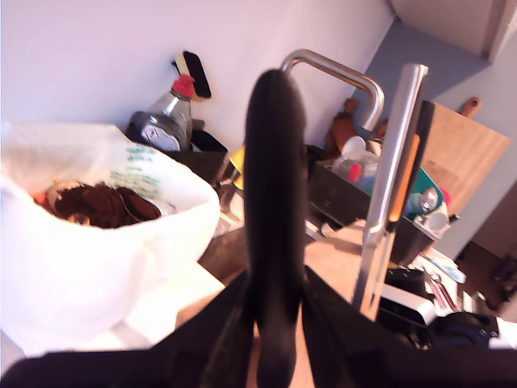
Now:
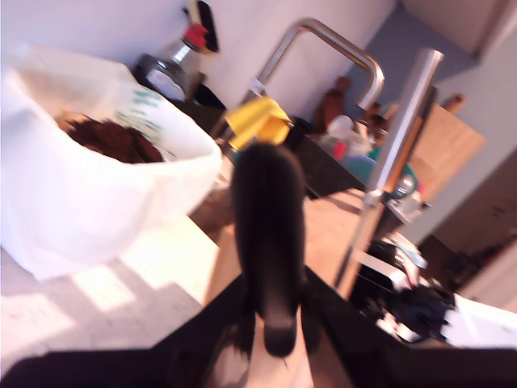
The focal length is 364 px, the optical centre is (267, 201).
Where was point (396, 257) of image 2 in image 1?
[424, 284]
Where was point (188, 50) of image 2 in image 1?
[177, 101]
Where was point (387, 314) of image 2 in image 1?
hidden
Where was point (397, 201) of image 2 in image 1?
[424, 217]
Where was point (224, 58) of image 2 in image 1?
[221, 100]
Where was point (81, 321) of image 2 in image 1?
out of view
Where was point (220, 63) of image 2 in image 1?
[218, 106]
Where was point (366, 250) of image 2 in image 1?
[387, 281]
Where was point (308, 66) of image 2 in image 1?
[312, 94]
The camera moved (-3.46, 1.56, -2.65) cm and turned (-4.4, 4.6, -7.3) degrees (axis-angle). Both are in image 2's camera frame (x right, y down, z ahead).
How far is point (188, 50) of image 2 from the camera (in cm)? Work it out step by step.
In image 1: (177, 101)
Lens distortion: small
Corrected for the turn = (177, 101) rotated by (4.4, -4.6, 7.3) degrees = (159, 54)
Disparity in x = 159 - 188 = -29 px
Pixels from centre = 159 - 267 = -108 px
Depth = (focal length * move right - pixels from centre * move ahead) / disparity = (364 * (-3.46) - (-108) * (-2.65)) / (-29) = (-1259.44 - 286.2) / (-29) = -1545.64 / (-29) = 53.3 cm
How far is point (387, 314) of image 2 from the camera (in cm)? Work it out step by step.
In image 1: hidden, so can't triangulate
Estimated depth: about 53.5 cm
